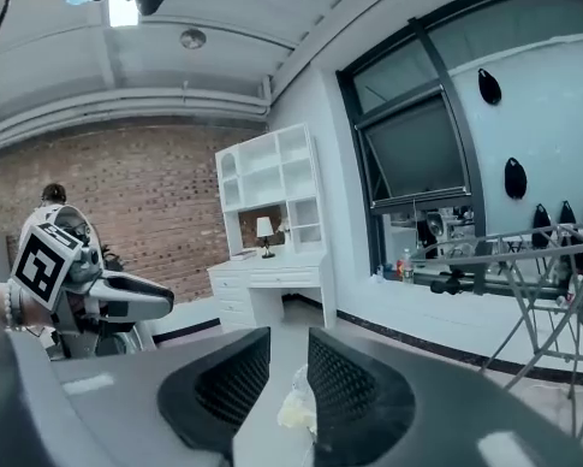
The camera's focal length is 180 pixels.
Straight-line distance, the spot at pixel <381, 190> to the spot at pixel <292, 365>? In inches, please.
67.3
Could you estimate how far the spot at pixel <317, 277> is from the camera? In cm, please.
115.4
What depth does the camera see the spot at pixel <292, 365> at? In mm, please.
1146
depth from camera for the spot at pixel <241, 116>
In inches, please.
79.9
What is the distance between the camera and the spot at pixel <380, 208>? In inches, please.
59.3
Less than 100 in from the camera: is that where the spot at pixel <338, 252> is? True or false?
true
